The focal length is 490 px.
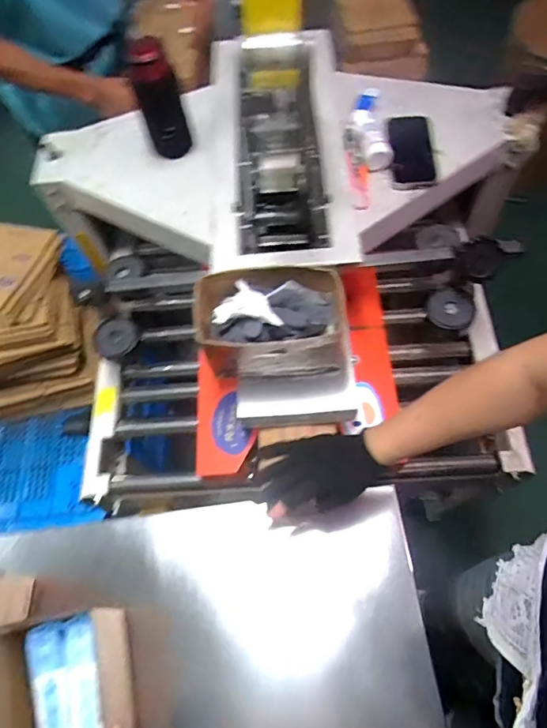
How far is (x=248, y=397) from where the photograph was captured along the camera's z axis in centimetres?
79.0

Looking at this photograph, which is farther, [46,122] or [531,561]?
[46,122]

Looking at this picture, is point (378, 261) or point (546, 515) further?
point (546, 515)

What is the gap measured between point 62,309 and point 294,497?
0.679 meters

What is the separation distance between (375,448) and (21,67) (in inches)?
42.38

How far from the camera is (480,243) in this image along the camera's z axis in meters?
0.729

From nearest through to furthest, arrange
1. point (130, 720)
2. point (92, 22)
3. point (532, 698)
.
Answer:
point (532, 698) → point (130, 720) → point (92, 22)

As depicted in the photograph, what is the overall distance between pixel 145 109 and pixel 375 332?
1.782ft

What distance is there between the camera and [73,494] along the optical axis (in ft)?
3.540

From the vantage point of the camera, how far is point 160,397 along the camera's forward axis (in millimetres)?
887

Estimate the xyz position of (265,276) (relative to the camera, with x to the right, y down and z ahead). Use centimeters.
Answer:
(-1.1, -12.4, 69.7)

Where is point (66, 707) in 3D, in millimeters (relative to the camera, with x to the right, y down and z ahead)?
(-231, 384, 547)

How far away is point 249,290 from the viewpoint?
68.1 centimetres

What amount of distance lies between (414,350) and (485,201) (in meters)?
0.342

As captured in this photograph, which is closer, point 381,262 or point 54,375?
point 381,262

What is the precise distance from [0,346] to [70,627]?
1.976 ft

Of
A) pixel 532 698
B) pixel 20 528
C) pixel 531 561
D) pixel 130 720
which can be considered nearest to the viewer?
pixel 532 698

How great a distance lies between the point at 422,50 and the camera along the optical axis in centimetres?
125.4

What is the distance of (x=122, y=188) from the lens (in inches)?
32.68

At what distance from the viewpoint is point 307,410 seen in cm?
85.2

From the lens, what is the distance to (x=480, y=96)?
912 millimetres

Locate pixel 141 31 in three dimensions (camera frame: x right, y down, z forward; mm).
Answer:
(-406, -1021, 1502)

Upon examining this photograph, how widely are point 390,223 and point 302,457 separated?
0.398 metres
